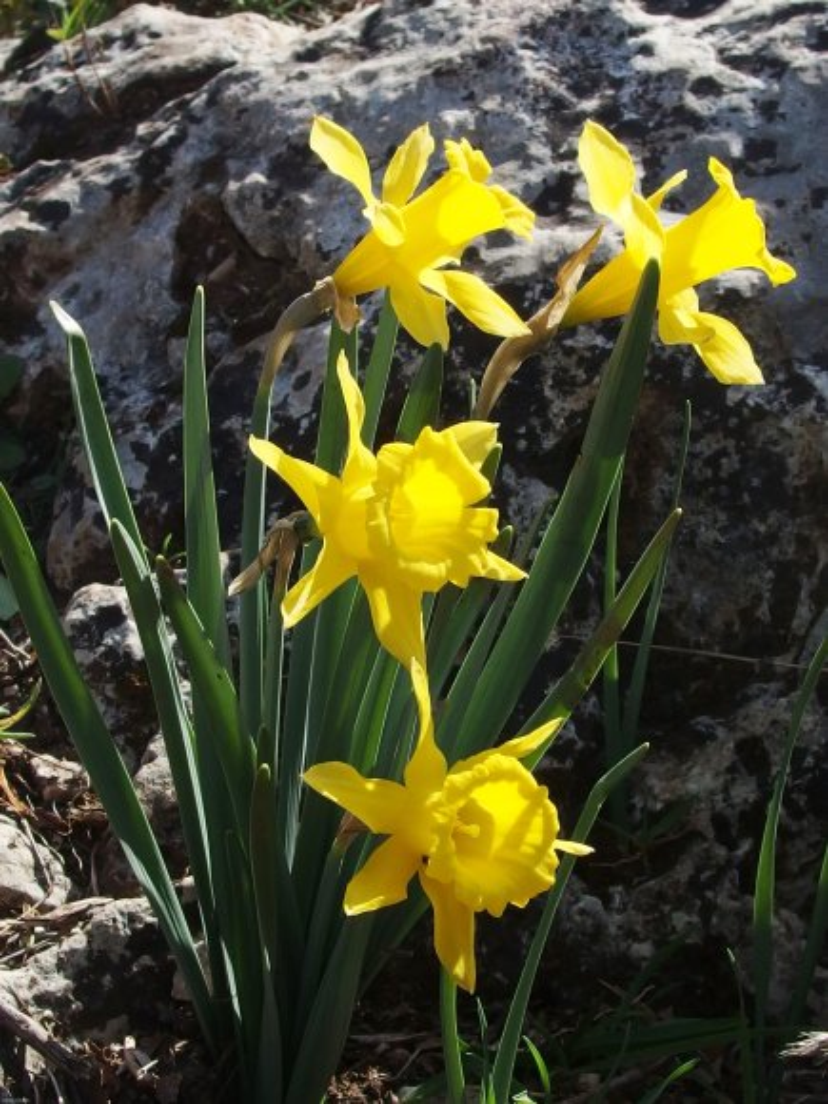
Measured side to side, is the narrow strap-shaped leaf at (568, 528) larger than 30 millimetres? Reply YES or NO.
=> NO
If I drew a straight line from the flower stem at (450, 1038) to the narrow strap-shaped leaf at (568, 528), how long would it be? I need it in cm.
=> 12.9 centimetres
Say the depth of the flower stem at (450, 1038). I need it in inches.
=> 20.5 inches
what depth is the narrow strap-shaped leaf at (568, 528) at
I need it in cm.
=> 53.6 centimetres
